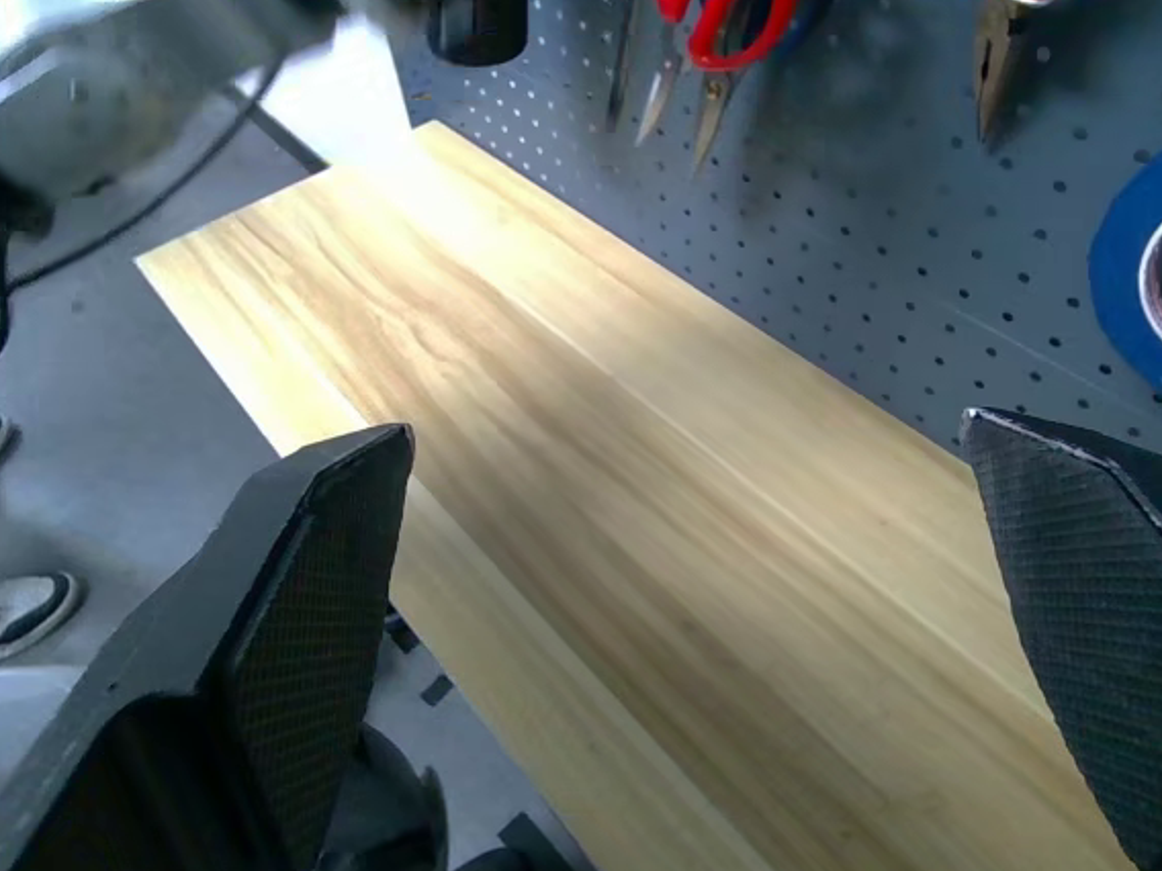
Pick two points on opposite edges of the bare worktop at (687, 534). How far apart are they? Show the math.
Physical size ≈ 28.9 cm
Edges: (471, 701), (864, 400)
Apparent size = sqrt((864 - 471)^2 + (701 - 400)^2) = 495 px
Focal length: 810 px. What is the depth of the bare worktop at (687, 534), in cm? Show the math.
Depth = focal length * physical size / apparent size = 810 * 28.9 / 495 = 47.3 cm
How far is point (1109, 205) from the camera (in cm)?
32.5
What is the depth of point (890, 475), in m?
0.46
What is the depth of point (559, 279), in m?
0.60
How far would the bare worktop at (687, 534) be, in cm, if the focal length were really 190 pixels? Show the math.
Depth = focal length * physical size / apparent size = 190 * 28.9 / 495 = 11.1 cm
